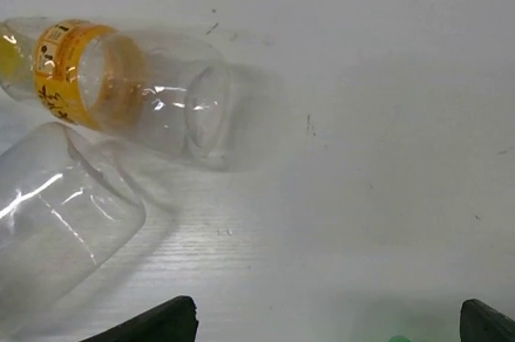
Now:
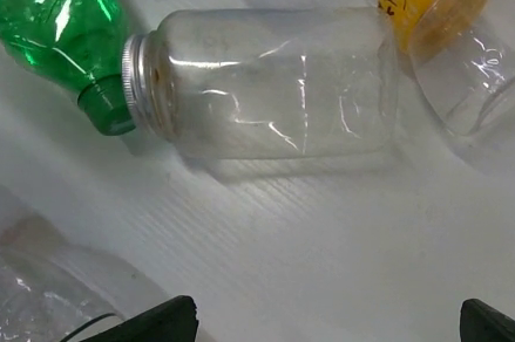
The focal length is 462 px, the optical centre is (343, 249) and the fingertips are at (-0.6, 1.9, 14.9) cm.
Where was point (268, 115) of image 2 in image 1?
[48, 255]
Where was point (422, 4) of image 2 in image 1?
[74, 93]
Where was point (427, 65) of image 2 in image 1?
[140, 124]
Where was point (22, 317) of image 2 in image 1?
out of view
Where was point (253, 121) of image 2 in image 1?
[40, 267]
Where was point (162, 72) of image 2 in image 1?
out of view
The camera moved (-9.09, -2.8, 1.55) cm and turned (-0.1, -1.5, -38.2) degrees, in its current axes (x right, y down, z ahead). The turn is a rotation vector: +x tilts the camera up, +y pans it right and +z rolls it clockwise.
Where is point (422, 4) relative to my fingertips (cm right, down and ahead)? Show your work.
Same point in image 1: (74, 93)
Lens distortion: small
With the camera's turn undone = (74, 93) rotated by (0.1, 1.5, 38.2) degrees = (241, -34)
Parallax in x = 241 - 422 = -181 px
Pixels from centre = 241 - 343 = -102 px
Depth = (focal length × move right - pixels from centre × move ahead) / parallax = (462 × (-9.09) - (-102) × 1.55) / (-181) = (-4199.58 - (-158.1)) / (-181) = -4041.48 / (-181) = 22.3 cm
Right of the camera ≈ 3.9 cm
Down from the camera ≈ -12.0 cm
Offset = (right, down, depth) - fingertips = (3.9, -12.0, 22.3) - (-0.6, 1.9, 14.9) = (4.5, -13.9, 7.4) cm
Would the fingertips close on that exact spot? no
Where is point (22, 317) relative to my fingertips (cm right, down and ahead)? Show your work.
Same point in image 1: out of view, so can't triangulate
Estimated depth ≈ 22.3 cm
Right of the camera ≈ -15.7 cm
Down from the camera ≈ 3.4 cm
Offset = (right, down, depth) - fingertips = (-15.7, 3.4, 22.3) - (-0.6, 1.9, 14.9) = (-15.1, 1.5, 7.4) cm
Would the fingertips close on that exact spot? no
